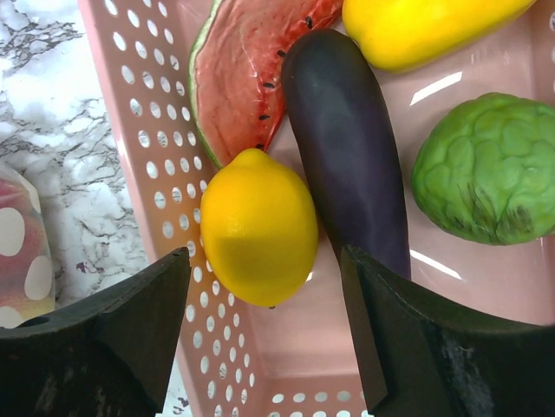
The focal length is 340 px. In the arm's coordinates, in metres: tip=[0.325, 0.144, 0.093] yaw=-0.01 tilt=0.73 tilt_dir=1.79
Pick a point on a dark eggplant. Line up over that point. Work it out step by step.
Dark eggplant: at (334, 99)
Where the gripper would land: (276, 244)
Error right in the image ~ 0.027 m
Error up in the image ~ 0.069 m
Image right, in the arm's axes = (cos(yaw), sin(yaw)) = (cos(-0.01), sin(-0.01)) = (1.000, -0.010)
Image up, in the arm's axes = (-sin(yaw), cos(yaw)) = (0.010, 1.000)
Move = error right * image right + error up * image up = 0.027 * (1.000, -0.010) + 0.069 * (0.010, 1.000) = (0.028, 0.069) m
Goal = tip + move = (0.325, 0.144) + (0.028, 0.069) = (0.353, 0.213) m
Length of the move = sqrt(0.028**2 + 0.069**2) = 0.074 m
Already lined up (within 0.02 m)? 0.074 >= 0.02, so no
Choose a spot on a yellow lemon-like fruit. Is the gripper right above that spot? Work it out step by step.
Yellow lemon-like fruit: at (258, 226)
Where the gripper would land: (276, 244)
Error right in the image ~ -0.008 m
Error up in the image ~ 0.009 m
Image right, in the arm's axes = (cos(yaw), sin(yaw)) = (cos(-0.01), sin(-0.01)) = (1.000, -0.010)
Image up, in the arm's axes = (-sin(yaw), cos(yaw)) = (0.010, 1.000)
Move = error right * image right + error up * image up = -0.008 * (1.000, -0.010) + 0.009 * (0.010, 1.000) = (-0.008, 0.009) m
Goal = tip + move = (0.325, 0.144) + (-0.008, 0.009) = (0.317, 0.153) m
Length of the move = sqrt((-0.008)**2 + 0.009**2) = 0.012 m
Lined up (within 0.02 m)? 0.012 < 0.02, so yes
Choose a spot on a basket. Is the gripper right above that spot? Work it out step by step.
Basket: at (282, 360)
Where the gripper would land: (276, 244)
Error right in the image ~ -0.011 m
Error up in the image ~ -0.104 m
Image right, in the arm's axes = (cos(yaw), sin(yaw)) = (cos(-0.01), sin(-0.01)) = (1.000, -0.010)
Image up, in the arm's axes = (-sin(yaw), cos(yaw)) = (0.010, 1.000)
Move = error right * image right + error up * image up = -0.011 * (1.000, -0.010) + (-0.104) * (0.010, 1.000) = (-0.012, -0.104) m
Goal = tip + move = (0.325, 0.144) + (-0.012, -0.104) = (0.313, 0.040) m
Length of the move = sqrt((-0.012)**2 + (-0.104)**2) = 0.105 m
Lined up (within 0.02 m)? 0.105 >= 0.02, so no
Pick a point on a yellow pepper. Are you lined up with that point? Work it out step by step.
Yellow pepper: at (400, 35)
Where the gripper would land: (276, 244)
Error right in the image ~ 0.056 m
Error up in the image ~ 0.095 m
Image right, in the arm's axes = (cos(yaw), sin(yaw)) = (cos(-0.01), sin(-0.01)) = (1.000, -0.010)
Image up, in the arm's axes = (-sin(yaw), cos(yaw)) = (0.010, 1.000)
Move = error right * image right + error up * image up = 0.056 * (1.000, -0.010) + 0.095 * (0.010, 1.000) = (0.057, 0.094) m
Goal = tip + move = (0.325, 0.144) + (0.057, 0.094) = (0.382, 0.238) m
Length of the move = sqrt(0.057**2 + 0.094**2) = 0.110 m
Lined up (within 0.02 m)? 0.110 >= 0.02, so no
